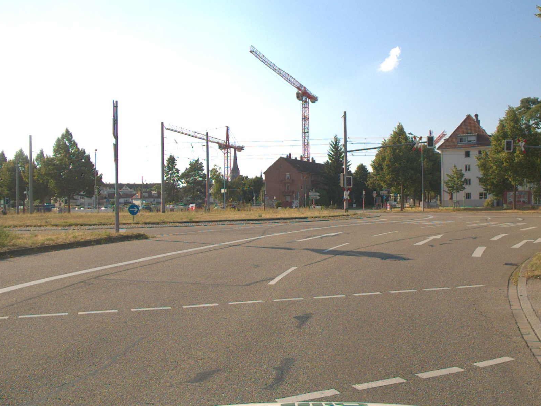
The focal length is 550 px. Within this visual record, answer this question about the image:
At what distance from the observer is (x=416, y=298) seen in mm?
8539

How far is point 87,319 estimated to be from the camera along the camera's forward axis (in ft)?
23.3

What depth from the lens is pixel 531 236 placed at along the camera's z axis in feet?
66.9

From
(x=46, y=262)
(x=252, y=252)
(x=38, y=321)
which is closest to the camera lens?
(x=38, y=321)

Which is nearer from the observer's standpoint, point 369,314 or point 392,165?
point 369,314

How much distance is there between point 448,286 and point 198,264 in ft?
20.2

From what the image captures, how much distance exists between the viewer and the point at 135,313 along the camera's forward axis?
7496 mm

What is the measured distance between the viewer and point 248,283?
33.7 feet

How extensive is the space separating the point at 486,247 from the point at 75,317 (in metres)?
13.1

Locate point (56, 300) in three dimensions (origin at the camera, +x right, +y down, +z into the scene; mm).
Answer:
(-3292, 1431, 8573)

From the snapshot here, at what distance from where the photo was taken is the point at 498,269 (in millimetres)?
11790

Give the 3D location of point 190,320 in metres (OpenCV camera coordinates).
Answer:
(-1.05, 1.47, 7.25)

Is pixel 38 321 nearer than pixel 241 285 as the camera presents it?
Yes

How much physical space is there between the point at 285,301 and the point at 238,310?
909mm

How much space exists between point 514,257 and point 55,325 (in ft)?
37.9

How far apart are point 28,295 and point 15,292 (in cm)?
46

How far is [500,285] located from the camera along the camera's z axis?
32.0ft

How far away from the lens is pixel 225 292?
30.1 ft

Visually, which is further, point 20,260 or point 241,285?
point 20,260

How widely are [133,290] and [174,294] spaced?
0.89m

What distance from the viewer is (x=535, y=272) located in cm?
1054

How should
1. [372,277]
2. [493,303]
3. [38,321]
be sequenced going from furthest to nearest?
1. [372,277]
2. [493,303]
3. [38,321]

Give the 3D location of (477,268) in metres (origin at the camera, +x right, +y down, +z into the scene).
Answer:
(4.67, 1.41, 12.13)
